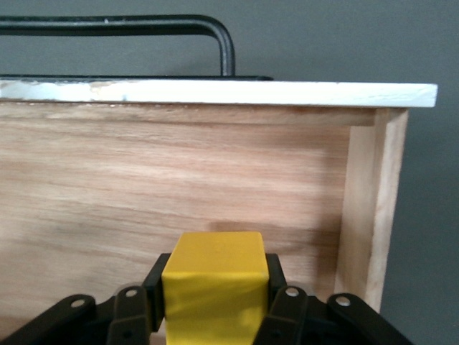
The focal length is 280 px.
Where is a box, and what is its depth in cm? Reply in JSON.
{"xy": [115, 167], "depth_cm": 18.6}
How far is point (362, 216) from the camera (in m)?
0.147
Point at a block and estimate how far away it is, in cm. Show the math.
Location: (216, 276)
Endpoints: (163, 288), (267, 288)
Apparent size = 267 - 163 = 104 px
Physical size ≈ 4.6 cm
Depth = focal length · physical size / apparent size = 280 · 4.6 / 104 = 12.4 cm
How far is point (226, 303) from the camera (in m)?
0.123
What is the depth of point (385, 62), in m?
0.261
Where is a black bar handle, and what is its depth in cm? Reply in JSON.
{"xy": [187, 24], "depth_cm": 13.6}
